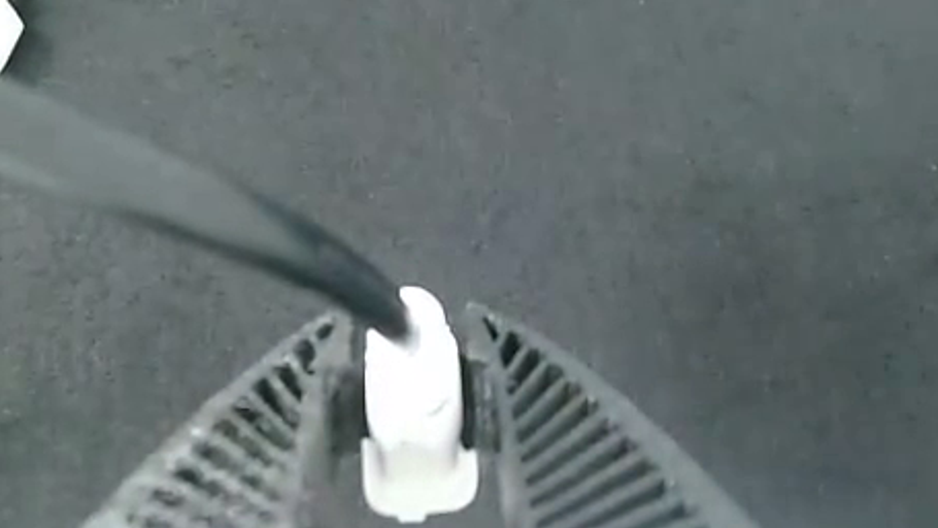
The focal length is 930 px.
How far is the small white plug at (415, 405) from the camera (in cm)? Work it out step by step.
Physical size ≈ 1.2 cm
Opposite edges: (365, 405), (462, 405)
Size in pixels = 462 - 365 = 97 px
Distance = focal length × physical size / size in pixels = 930 × 1.2 / 97 = 11.5 cm
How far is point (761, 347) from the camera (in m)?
0.24
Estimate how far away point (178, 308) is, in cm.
24.8
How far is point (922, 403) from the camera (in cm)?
23.8
